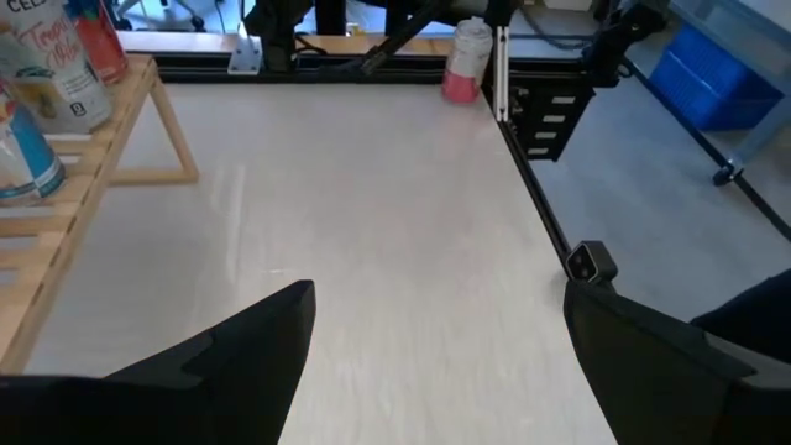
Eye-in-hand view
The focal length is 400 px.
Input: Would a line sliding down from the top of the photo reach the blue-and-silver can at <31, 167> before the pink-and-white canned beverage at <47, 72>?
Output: no
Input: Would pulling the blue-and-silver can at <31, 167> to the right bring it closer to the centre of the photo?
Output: yes
